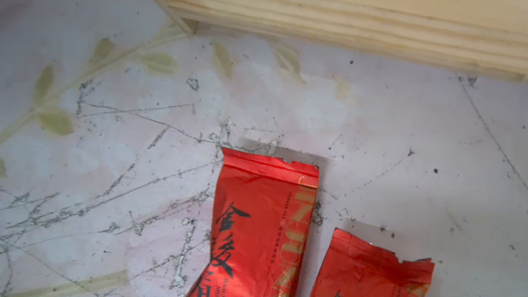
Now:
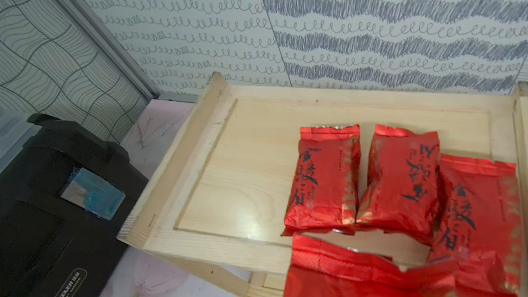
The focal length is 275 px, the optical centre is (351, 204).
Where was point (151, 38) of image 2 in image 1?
out of view
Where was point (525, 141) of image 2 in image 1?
out of view
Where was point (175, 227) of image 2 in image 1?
out of view
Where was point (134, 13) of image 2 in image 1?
out of view
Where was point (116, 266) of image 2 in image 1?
out of view
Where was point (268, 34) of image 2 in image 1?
out of view
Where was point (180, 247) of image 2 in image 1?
out of view
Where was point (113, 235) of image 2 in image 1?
out of view
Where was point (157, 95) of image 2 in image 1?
out of view
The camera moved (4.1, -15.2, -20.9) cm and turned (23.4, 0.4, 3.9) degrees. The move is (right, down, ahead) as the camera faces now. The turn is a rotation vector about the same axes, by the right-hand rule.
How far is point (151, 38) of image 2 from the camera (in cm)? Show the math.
Match in image 1: out of view, so can't triangulate
Estimated depth ≈ 55.9 cm
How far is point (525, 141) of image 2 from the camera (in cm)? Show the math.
Match in image 1: out of view, so can't triangulate
Estimated depth ≈ 21.0 cm
